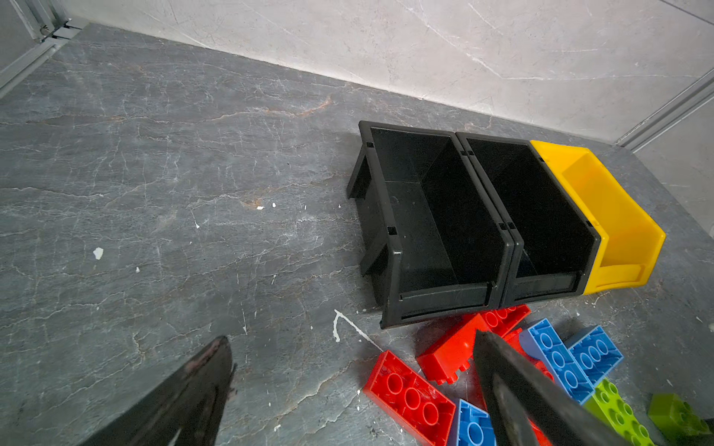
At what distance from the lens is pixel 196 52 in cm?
38.1

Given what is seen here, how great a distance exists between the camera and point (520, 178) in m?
0.34

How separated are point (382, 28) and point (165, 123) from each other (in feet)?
1.15

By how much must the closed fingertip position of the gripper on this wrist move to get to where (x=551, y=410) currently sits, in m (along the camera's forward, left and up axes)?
(-0.034, -0.048, 0.006)

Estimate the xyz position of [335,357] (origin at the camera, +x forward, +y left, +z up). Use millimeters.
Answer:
(210, 17, -113)

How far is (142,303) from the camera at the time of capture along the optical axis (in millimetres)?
196

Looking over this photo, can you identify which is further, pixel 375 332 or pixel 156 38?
pixel 156 38

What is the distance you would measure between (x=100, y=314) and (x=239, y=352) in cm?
10.4

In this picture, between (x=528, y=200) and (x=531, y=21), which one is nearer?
(x=528, y=200)

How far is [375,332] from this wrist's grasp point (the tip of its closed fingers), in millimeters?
146

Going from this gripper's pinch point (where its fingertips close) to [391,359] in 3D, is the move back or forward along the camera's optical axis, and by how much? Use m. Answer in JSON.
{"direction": "forward", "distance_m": 0.108}

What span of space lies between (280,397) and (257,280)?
0.291 ft

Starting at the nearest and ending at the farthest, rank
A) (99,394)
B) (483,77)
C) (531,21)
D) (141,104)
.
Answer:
(99,394) → (141,104) → (531,21) → (483,77)

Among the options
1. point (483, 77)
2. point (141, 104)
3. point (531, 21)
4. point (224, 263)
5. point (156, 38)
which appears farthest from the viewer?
point (483, 77)

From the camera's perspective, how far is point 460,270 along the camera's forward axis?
275 millimetres

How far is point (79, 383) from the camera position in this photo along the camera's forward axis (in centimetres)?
16.4

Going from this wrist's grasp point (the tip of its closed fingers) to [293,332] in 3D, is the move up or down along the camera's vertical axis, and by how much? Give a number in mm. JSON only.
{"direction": "down", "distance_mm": 44}

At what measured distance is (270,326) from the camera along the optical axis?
0.21 meters

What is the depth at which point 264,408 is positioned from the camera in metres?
0.18

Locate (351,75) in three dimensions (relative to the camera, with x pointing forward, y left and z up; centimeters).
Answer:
(47.2, 1.0, 24.2)

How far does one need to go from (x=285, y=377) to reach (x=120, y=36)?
0.48 meters

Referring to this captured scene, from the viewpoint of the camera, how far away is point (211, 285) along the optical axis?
0.706 ft

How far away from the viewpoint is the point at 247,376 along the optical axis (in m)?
0.19

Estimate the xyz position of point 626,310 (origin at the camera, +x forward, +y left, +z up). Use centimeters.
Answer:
(32.8, -35.4, -12.1)

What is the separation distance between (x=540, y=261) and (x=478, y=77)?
361mm

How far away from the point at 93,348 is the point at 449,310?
0.887 feet

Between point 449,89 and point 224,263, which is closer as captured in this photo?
point 224,263
